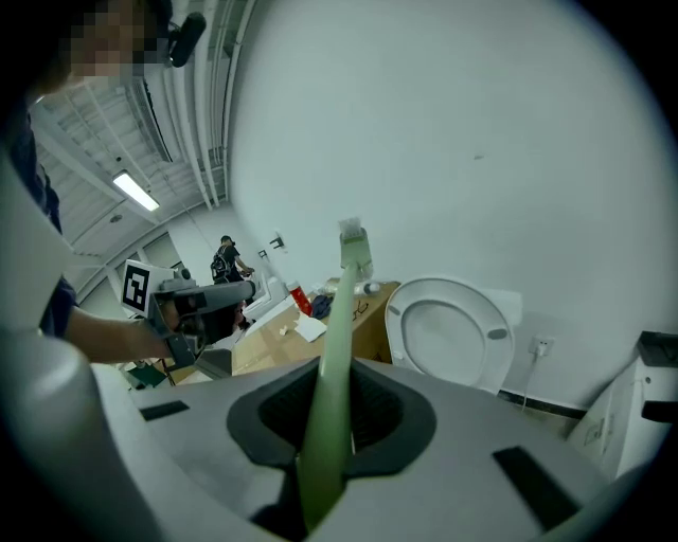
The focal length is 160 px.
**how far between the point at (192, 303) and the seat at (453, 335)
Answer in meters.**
0.494

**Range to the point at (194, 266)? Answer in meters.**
2.492

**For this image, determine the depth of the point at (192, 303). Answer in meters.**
0.151

